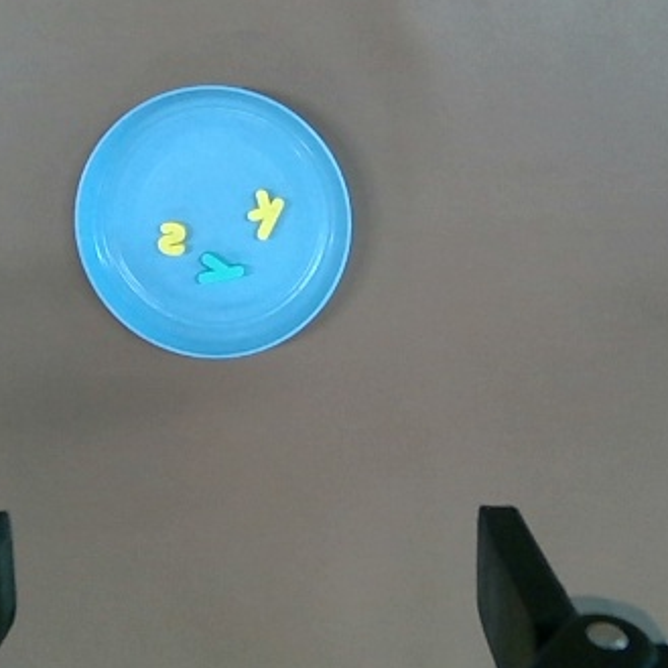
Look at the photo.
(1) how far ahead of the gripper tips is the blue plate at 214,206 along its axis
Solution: 16.5 inches
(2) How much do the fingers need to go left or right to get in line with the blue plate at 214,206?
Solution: Left by 2.1 inches
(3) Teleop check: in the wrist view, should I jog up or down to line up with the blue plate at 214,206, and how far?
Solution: Up by 1.6 inches
